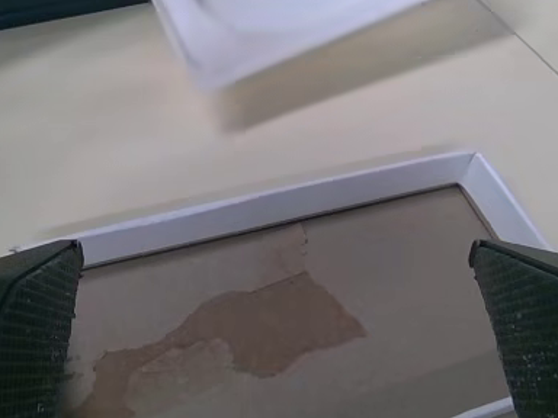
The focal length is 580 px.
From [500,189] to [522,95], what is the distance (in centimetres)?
8.2

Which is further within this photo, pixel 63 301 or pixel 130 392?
pixel 130 392

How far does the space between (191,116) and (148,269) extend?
3.20 inches

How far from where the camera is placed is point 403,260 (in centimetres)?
21.9

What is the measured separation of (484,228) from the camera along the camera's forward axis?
0.764 feet

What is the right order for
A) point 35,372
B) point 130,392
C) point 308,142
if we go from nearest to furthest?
point 35,372 < point 130,392 < point 308,142

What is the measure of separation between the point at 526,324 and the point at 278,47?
17.6 centimetres

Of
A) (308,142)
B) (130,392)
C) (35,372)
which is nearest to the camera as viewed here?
(35,372)

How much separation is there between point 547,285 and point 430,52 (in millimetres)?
241

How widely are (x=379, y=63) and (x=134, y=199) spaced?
0.478 feet

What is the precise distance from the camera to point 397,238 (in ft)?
0.739

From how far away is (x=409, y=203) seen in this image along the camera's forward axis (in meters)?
0.236

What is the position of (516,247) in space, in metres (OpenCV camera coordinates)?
(0.039, 0.006, 0.097)

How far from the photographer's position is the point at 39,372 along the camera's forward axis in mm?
77

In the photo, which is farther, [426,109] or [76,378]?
[426,109]

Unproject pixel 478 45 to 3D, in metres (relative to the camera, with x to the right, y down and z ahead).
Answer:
(0.104, -0.086, 0.311)

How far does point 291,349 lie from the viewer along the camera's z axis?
0.193 meters

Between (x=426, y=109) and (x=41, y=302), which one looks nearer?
(x=41, y=302)

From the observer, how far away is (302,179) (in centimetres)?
23.9

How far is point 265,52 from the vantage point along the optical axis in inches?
9.32

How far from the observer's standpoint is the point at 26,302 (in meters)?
0.073

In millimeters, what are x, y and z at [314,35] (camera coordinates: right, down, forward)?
(15, -73, 244)

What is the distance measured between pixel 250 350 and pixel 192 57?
0.116 meters
